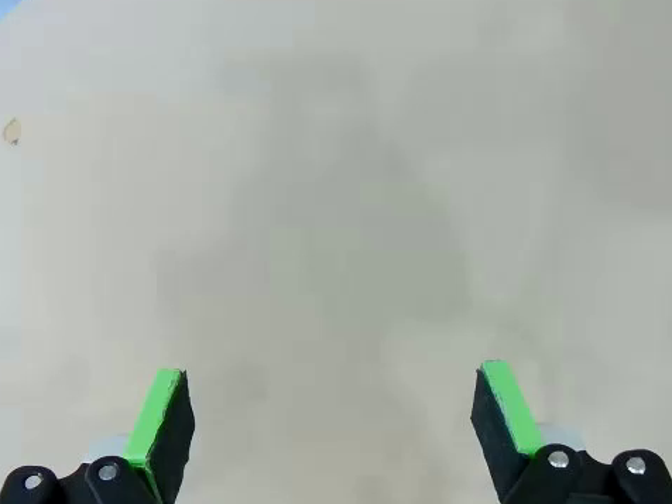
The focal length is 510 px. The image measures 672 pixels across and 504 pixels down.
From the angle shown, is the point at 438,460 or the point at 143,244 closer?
the point at 438,460

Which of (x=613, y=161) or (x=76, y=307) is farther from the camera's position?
(x=76, y=307)

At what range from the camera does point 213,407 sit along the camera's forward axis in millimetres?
254

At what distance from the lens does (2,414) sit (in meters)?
0.265

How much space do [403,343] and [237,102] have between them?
0.506 ft

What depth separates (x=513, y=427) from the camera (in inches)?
4.30

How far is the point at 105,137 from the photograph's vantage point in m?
0.274

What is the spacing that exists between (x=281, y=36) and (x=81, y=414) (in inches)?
9.60

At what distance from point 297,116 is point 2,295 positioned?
0.212 m

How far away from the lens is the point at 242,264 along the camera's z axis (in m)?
0.259

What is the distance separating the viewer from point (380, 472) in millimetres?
243

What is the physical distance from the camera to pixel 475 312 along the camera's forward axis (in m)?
0.246

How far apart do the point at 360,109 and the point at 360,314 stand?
10.5 cm

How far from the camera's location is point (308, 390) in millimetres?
250

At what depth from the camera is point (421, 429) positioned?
24.3 centimetres

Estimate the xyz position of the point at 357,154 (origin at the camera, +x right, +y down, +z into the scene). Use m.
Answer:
(0.011, -0.050, 0.258)

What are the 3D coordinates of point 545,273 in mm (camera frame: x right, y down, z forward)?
(106, 11, 244)

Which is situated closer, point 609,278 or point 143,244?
point 609,278

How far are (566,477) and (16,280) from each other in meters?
0.304

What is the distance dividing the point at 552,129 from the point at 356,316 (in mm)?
142

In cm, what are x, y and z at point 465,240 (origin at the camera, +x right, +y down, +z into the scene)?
(6.4, -0.5, 24.9)
